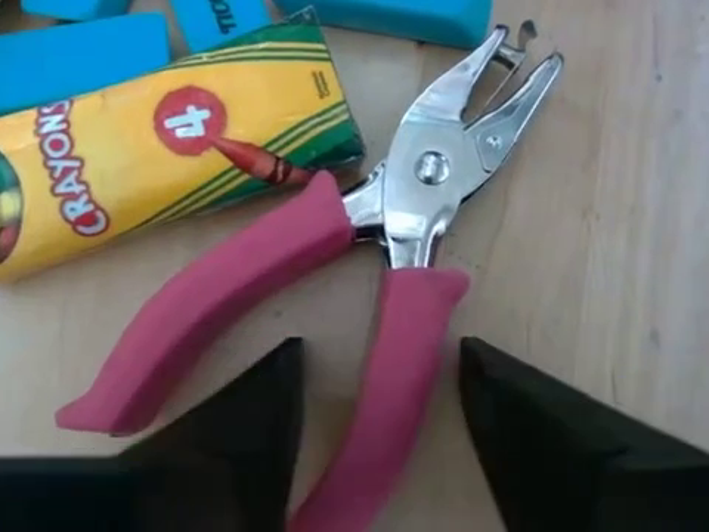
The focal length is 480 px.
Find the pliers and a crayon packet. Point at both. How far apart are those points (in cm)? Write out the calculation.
Pliers: at (446, 155), depth ≈ 9.4 cm
Crayon packet: at (135, 155), depth ≈ 9.2 cm
Offset across the image ≈ 6.0 cm
Depth offset = 9.4 − 9.2 = 0.2 cm
Total distance = √(offset across the image² + depth offset²) = √(6.0² + 0.2²) = 6.0 cm
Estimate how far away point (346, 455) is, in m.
0.084
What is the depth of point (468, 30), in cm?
10.8
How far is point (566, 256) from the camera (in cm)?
10.3
